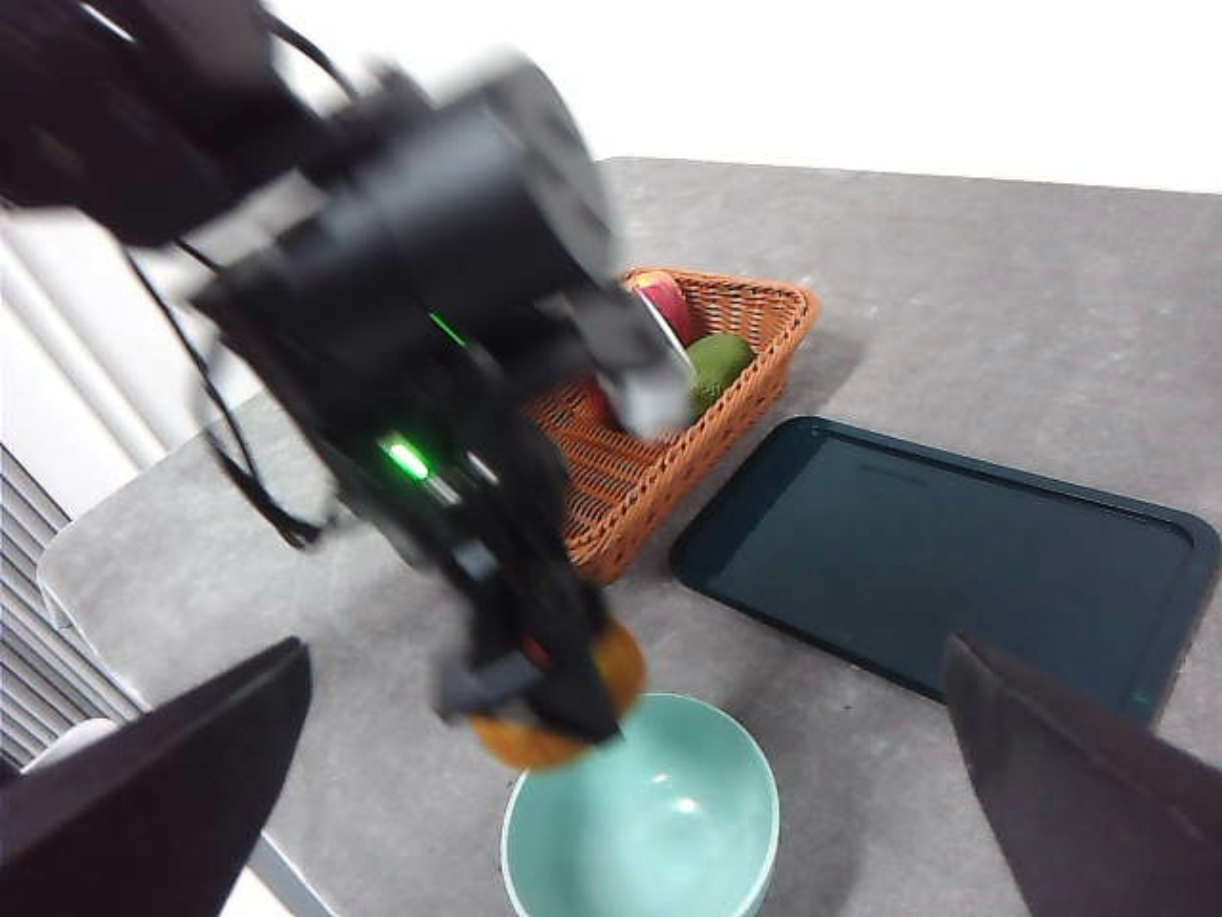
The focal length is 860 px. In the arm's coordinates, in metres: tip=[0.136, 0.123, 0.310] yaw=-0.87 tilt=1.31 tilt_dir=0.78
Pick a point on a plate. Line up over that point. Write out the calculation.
Plate: at (948, 574)
Where the gripper would land: below the picture
Error right in the picture ≈ 0.102 m
Error up in the picture ≈ 0.265 m
Picture right, in the arm's axes = (cos(yaw), sin(yaw)) = (cos(-0.87), sin(-0.87)) = (0.645, -0.764)
Picture up, in the arm's axes = (-sin(yaw), cos(yaw)) = (0.764, 0.645)
Move = error right × picture right + error up × picture up = 0.102 × (0.645, -0.764) + 0.265 × (0.764, 0.645) = (0.268, 0.093) m
Target = tip + move = (0.136, 0.123) + (0.268, 0.093) = (0.404, 0.216) m
Length of the move = √(0.268² + 0.093²) = 0.284 m
Lined up before moving (within 0.02 m)? 0.284 ≥ 0.02, so no
